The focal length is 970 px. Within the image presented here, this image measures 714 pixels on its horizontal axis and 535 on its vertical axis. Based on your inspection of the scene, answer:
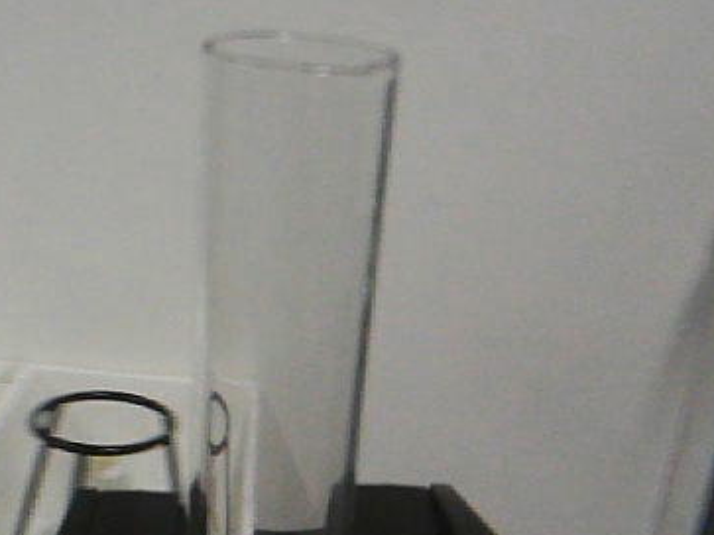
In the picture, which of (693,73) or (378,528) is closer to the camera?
(378,528)

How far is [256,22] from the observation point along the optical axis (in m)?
0.606

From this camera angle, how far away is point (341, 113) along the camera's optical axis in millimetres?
96

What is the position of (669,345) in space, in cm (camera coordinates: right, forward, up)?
(21.2, 69.6, -5.4)

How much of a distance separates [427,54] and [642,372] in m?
0.267

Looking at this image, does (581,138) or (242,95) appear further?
(581,138)

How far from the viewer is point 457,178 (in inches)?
25.48

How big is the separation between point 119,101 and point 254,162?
0.538 meters

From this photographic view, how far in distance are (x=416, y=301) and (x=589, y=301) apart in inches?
4.60

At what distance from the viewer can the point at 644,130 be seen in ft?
2.147

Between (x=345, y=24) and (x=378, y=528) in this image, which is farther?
(x=345, y=24)

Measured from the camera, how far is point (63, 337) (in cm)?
64.1

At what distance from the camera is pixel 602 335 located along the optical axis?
68.8cm

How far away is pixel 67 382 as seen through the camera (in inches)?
24.97

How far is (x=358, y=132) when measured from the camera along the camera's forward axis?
97 millimetres

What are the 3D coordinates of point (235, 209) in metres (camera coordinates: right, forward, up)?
(-0.012, 0.098, 0.006)

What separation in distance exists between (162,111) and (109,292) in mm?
125

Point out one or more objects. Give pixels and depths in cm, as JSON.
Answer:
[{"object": "tube", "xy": [292, 292], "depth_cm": 9.8}]
